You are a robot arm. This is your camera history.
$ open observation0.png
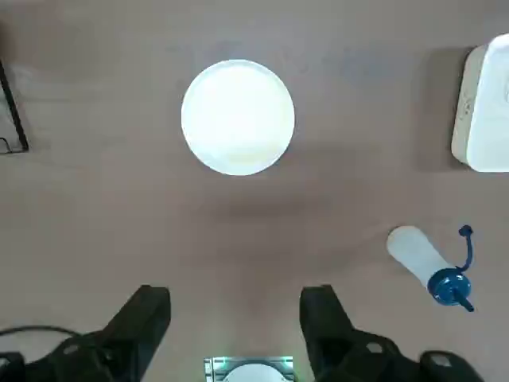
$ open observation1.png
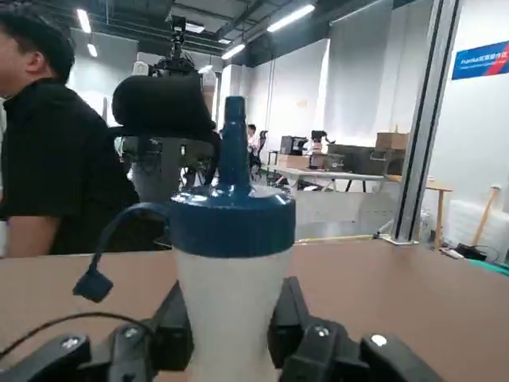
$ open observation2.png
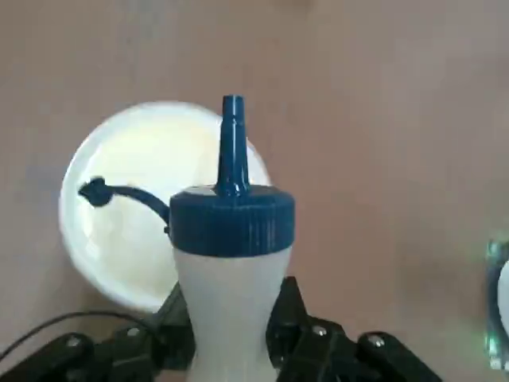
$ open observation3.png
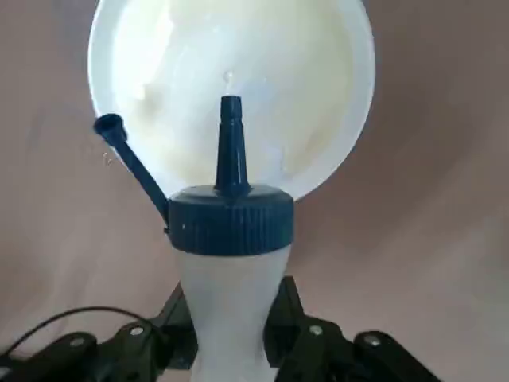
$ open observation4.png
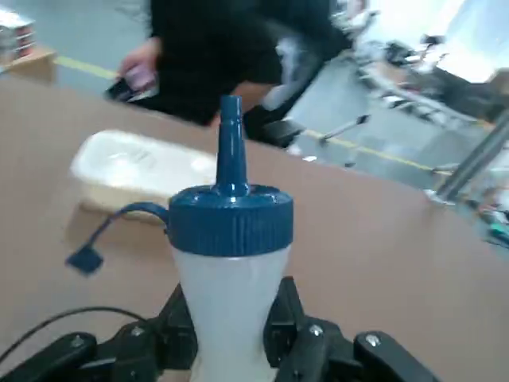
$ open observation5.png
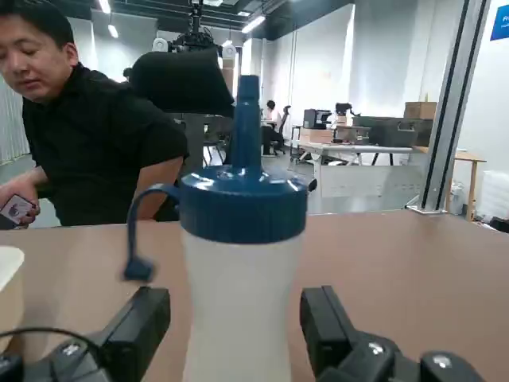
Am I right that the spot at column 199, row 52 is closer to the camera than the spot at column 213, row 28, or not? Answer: yes
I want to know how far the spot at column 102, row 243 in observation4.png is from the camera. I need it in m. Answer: Close to 0.388 m.
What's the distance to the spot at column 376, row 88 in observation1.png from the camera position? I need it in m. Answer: I'd estimate 4.311 m.
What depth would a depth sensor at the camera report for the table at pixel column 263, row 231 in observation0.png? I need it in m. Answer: It's about 0.584 m away.
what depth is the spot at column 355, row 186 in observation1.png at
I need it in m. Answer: About 4.177 m from the camera.
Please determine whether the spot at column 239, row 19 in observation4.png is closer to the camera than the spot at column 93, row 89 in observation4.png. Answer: yes
